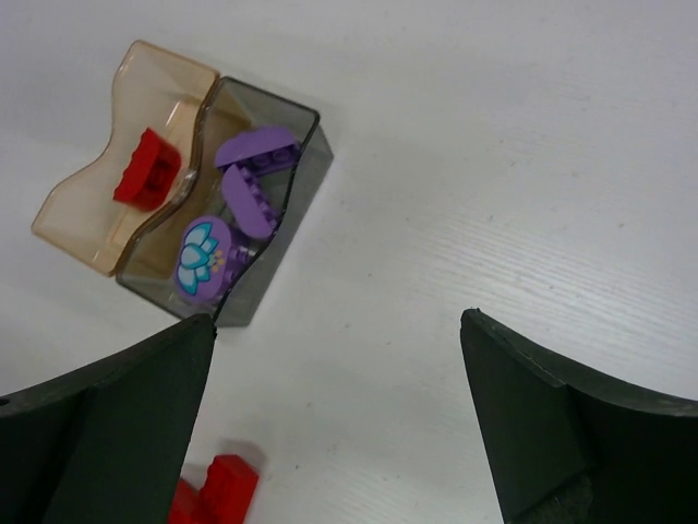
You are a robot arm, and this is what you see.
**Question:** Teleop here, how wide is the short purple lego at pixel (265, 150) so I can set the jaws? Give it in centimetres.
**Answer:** 3.6

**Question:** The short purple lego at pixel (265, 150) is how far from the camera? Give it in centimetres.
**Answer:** 31.3

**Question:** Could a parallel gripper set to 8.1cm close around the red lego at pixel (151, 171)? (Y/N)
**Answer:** Y

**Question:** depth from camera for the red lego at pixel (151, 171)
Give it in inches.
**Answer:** 13.2

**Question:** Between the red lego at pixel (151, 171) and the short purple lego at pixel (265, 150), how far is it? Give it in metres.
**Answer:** 0.097

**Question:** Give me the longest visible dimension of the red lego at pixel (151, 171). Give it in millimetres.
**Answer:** 57

